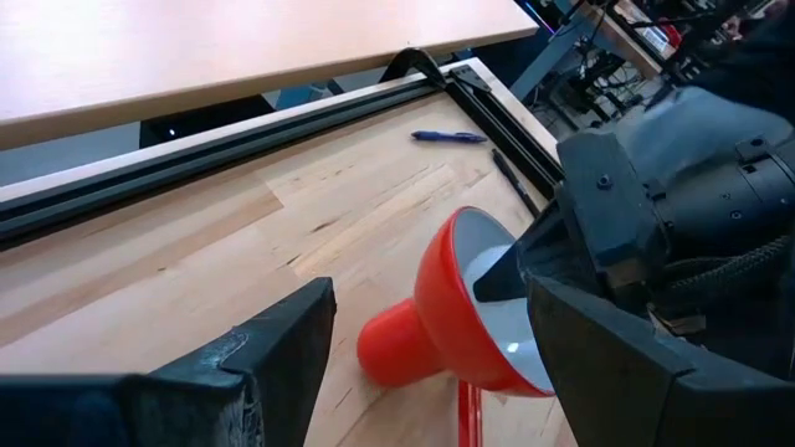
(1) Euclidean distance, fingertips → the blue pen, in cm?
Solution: 43.6 cm
